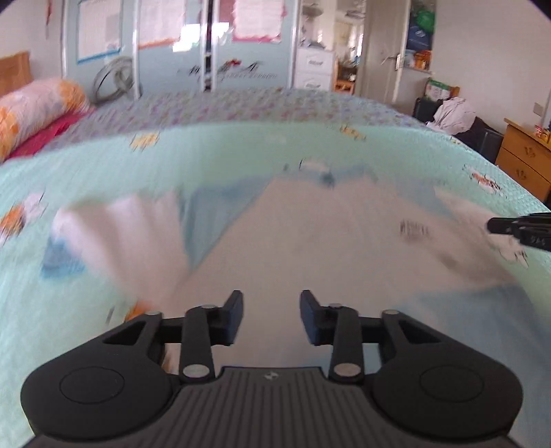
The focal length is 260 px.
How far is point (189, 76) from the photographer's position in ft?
5.806

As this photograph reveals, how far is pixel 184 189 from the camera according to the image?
37.0cm

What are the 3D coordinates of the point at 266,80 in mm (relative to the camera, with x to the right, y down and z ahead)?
(-45, -1337, 1949)

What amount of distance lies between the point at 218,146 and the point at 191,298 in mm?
379

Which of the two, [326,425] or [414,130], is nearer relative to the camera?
[326,425]

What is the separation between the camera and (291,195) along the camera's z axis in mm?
369

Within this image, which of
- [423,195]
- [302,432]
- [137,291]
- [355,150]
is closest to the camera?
[302,432]

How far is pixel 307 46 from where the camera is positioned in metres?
1.811

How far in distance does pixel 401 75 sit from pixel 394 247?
103.33 inches

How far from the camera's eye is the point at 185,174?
40.6 cm

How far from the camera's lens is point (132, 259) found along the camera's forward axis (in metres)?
0.252

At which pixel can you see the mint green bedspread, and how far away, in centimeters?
(103, 161), 44.9 centimeters

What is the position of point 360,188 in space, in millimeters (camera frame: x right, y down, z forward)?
(149, -77, 405)

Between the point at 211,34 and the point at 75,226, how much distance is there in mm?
2080

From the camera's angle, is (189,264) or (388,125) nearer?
(189,264)

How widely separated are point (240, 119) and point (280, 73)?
1.612 meters

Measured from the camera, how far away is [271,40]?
172.0 cm

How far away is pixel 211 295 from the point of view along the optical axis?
226 mm
